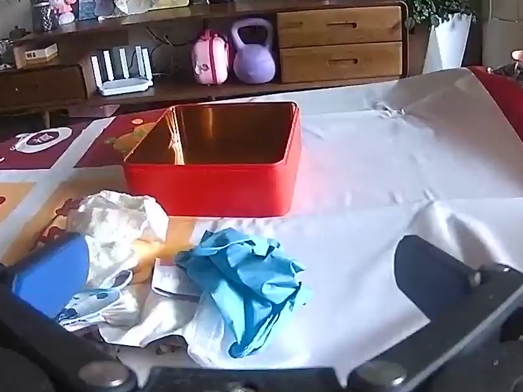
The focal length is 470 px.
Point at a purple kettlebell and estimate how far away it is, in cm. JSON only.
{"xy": [252, 61], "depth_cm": 187.8}
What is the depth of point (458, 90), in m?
0.644
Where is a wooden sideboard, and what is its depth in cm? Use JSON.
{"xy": [350, 38], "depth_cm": 179.7}
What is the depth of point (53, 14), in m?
2.031
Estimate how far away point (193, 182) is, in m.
0.480
